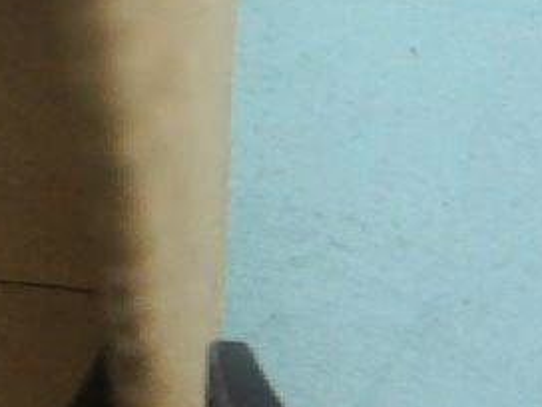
Camera-to-point at column 246, row 292 range?
1) 50 cm 2) 81 cm 3) 31 cm
Answer: 3
Camera-to-point at column 425, row 284 range?
1) 32 cm 2) 94 cm 3) 45 cm 4) 65 cm
Answer: 1
Camera-to-point at column 381, row 204 range?
1) 32 cm 2) 62 cm
Answer: 1
Camera-to-point at column 349, row 384 range?
1) 55 cm 2) 30 cm
Answer: 2
Camera-to-point at column 271, row 64 range?
1) 60 cm 2) 34 cm
Answer: 2
